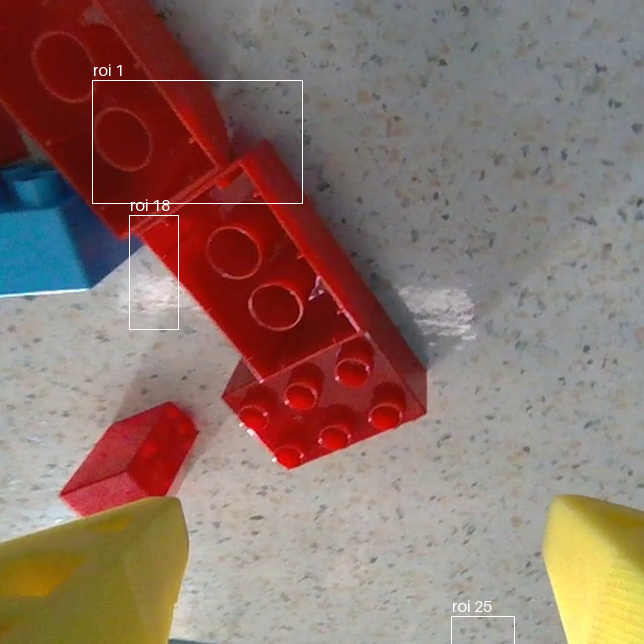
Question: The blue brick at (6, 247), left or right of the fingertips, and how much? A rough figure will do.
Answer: Left: 3 inches.

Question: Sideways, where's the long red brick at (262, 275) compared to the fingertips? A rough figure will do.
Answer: Left: 1 inch.

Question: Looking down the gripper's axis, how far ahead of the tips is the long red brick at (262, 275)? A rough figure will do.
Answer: Roughly 2 inches.

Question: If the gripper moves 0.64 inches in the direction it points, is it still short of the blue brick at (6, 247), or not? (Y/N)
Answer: Y.

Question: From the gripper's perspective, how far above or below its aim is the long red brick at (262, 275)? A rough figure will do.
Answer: Up: 1 inch.

